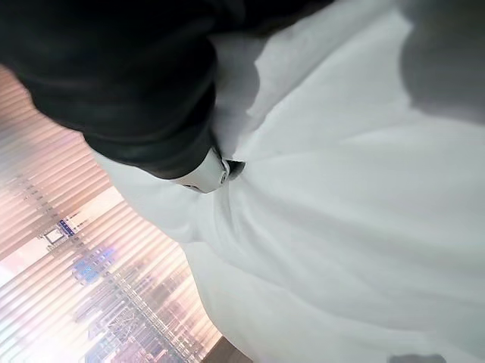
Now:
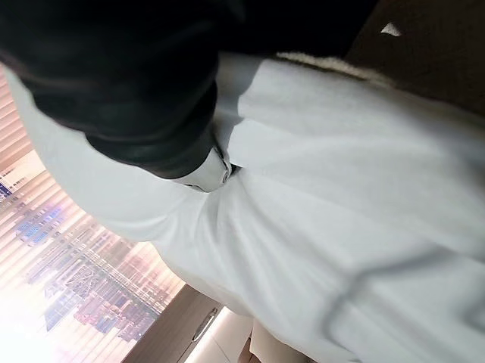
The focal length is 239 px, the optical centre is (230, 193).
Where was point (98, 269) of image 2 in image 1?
[139, 312]
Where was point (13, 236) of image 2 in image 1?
[69, 274]
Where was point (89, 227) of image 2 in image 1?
[135, 268]
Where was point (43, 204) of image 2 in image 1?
[99, 244]
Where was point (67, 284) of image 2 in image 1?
[109, 326]
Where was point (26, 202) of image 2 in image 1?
[85, 242]
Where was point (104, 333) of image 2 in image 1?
out of view
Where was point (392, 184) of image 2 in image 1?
out of view
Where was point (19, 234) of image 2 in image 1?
[74, 272]
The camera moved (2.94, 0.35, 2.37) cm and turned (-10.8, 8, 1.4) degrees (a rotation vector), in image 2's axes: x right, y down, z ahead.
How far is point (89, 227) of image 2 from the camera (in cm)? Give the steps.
In image 1: (135, 268)
Lens distortion: small
Corrected for the turn = (135, 268) rotated by (10.8, -8, -1.4) degrees = (100, 227)
Disparity in x = 100 − 89 = 11 px
Pixels from centre = 100 − 230 = -130 px
Depth = (focal length × move right − pixels from centre × move ahead) ÷ disparity = (239 × 2.94 − (-130) × 2.37) ÷ 11 = (702.66 − (-308.1)) ÷ 11 = 1010.76 ÷ 11 = 91.9 cm
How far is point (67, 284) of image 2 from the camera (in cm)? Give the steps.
In image 1: (109, 326)
Lens distortion: small
Corrected for the turn = (109, 326) rotated by (10.8, -8, -1.4) degrees = (79, 283)
Disparity in x = 79 − 67 = 12 px
Pixels from centre = 79 − 230 = -151 px
Depth = (focal length × move right − pixels from centre × move ahead) ÷ disparity = (239 × 2.94 − (-151) × 2.37) ÷ 12 = (702.66 − (-357.87)) ÷ 12 = 1060.53 ÷ 12 = 88.4 cm
